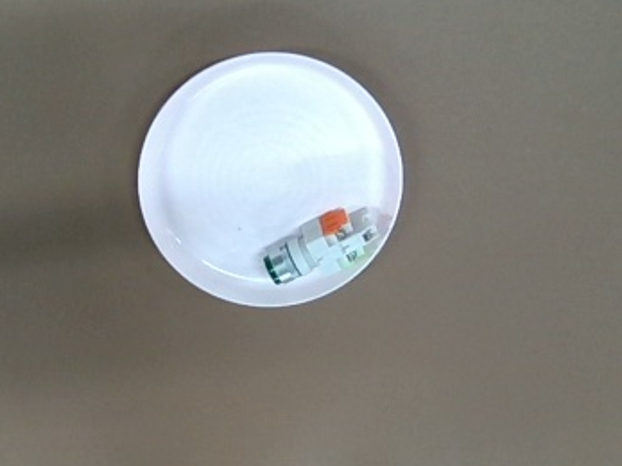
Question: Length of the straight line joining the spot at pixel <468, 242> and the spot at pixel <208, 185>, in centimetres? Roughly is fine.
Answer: approximately 20 cm

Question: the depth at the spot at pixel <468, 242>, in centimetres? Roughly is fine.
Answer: approximately 54 cm

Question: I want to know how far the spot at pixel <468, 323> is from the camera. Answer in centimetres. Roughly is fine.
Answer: approximately 57 cm

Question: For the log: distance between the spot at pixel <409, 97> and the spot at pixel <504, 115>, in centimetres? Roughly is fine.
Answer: approximately 7 cm

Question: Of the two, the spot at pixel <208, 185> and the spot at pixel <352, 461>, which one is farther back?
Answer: the spot at pixel <352, 461>

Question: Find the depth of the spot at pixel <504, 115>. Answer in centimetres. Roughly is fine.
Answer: approximately 51 cm

